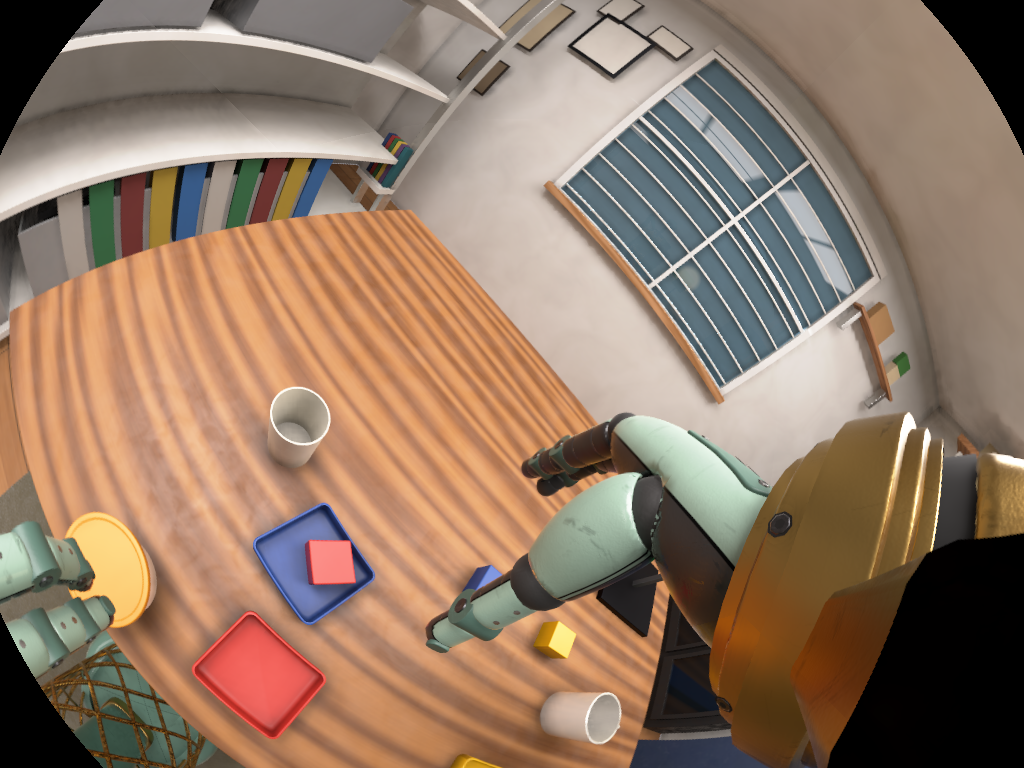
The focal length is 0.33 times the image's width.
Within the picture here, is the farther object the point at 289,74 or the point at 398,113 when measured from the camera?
the point at 398,113

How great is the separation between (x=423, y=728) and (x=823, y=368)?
255.0cm

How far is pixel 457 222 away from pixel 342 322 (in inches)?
76.74

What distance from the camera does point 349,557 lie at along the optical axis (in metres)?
0.311

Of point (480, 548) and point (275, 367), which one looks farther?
point (480, 548)

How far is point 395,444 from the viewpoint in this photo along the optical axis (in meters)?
0.481

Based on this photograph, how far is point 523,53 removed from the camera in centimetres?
144.9

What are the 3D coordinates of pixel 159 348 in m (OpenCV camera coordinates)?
(-0.467, -0.047, 0.270)

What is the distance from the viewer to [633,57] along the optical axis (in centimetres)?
122.0

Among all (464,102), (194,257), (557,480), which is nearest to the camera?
(557,480)

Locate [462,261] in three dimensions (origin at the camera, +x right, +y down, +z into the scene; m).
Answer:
(-0.354, -0.876, 2.292)

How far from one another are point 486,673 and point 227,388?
524 millimetres

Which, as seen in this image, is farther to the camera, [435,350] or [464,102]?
[464,102]

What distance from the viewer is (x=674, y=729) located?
103.9cm

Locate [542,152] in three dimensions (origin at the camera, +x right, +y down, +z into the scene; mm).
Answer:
(189, -1435, 1752)

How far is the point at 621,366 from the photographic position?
7.071 feet

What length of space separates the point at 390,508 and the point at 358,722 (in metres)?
0.297

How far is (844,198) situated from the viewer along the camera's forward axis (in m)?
1.045

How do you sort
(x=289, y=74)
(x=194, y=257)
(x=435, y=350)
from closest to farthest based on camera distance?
(x=194, y=257) < (x=435, y=350) < (x=289, y=74)

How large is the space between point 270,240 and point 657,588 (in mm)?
1184

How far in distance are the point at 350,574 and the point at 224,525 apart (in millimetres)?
158

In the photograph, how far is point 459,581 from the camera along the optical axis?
422mm

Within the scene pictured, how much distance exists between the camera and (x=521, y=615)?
0.083 m
